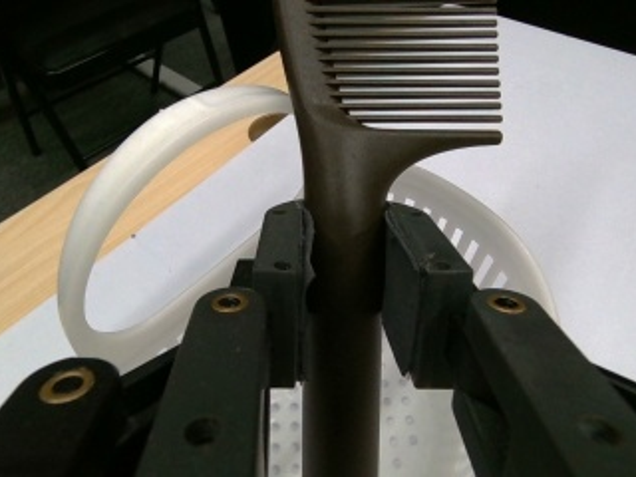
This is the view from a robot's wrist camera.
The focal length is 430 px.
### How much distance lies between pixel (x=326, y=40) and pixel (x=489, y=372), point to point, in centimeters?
8.2

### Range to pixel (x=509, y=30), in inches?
16.1

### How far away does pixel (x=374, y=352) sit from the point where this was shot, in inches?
4.2

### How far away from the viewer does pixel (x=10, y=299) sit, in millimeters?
249

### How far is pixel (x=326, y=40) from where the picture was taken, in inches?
4.1

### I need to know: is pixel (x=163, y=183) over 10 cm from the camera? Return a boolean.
True

